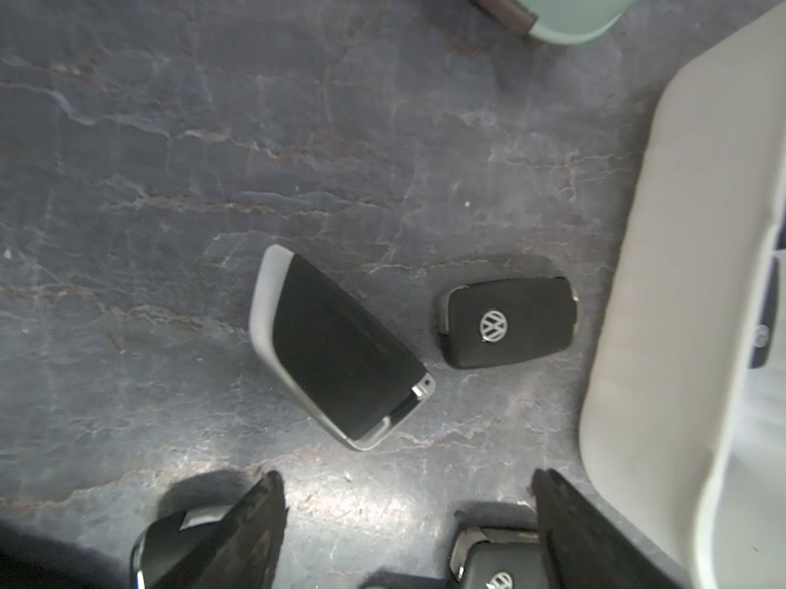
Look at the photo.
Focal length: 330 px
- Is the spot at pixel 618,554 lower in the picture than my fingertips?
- Yes.
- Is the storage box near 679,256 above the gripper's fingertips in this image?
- Yes.
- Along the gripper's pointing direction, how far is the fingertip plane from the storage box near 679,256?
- About 56 millimeters.
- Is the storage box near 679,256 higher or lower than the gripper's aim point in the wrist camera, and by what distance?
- Up: 45 millimeters.
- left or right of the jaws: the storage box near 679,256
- Right.
